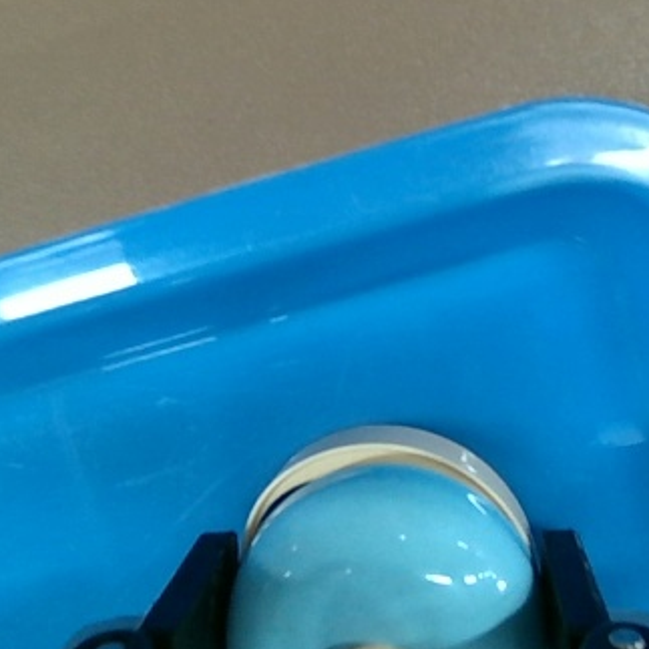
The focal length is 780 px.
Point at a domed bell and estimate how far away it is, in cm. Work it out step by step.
Position in the image: (384, 599)
Endpoints: (234, 592), (537, 592)
Span in the image = 537 - 234 = 303 px
Actual span ≈ 5.2 cm
Distance = focal length * actual span / span in the image = 780 * 5.2 / 303 = 13.4 cm
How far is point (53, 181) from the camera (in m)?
0.17
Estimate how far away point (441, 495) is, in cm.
13.5
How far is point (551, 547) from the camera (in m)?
0.14
